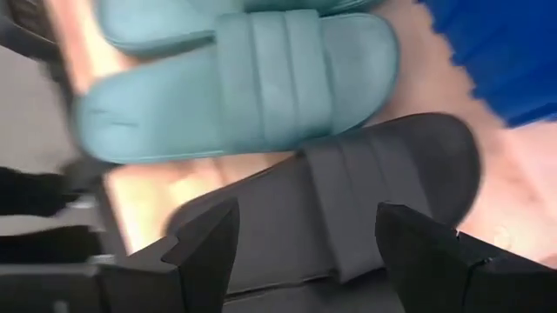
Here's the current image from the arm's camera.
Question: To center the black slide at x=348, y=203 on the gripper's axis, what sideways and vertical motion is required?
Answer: 0.033 m to the right, 0.033 m down

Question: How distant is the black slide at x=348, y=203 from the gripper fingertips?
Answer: 0.075 m

